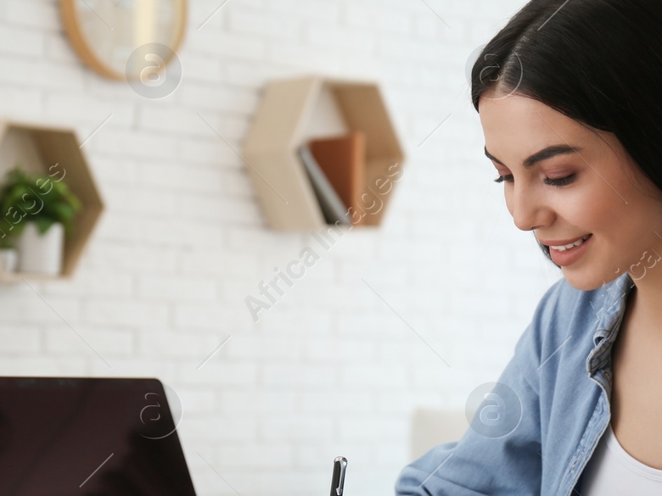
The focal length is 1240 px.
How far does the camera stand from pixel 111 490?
1573 millimetres

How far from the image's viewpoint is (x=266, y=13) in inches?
156

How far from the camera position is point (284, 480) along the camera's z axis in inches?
153

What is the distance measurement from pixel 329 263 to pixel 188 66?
0.79 meters

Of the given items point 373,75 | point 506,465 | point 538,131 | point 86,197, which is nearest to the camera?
point 538,131

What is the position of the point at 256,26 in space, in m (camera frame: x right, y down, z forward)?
(-0.24, -0.71, 3.94)

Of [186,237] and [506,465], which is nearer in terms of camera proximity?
[506,465]

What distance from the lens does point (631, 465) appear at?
1.55m

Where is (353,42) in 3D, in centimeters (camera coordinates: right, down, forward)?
(7, -69, 414)

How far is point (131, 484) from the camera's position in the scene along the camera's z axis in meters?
1.59

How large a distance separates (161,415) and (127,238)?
81.1 inches

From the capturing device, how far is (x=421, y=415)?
11.6 ft

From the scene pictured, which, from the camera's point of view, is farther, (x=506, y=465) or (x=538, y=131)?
(x=506, y=465)

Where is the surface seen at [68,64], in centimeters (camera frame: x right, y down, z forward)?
(-76, -53, 359)

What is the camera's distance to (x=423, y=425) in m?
3.50

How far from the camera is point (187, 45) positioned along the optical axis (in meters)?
3.80

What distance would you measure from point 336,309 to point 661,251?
2515 millimetres

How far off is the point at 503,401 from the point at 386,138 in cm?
227

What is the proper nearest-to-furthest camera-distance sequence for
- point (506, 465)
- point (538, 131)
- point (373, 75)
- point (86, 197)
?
1. point (538, 131)
2. point (506, 465)
3. point (86, 197)
4. point (373, 75)

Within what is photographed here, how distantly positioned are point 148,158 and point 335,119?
0.69 metres

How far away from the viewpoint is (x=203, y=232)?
12.5 ft

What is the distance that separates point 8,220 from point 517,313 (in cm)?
193
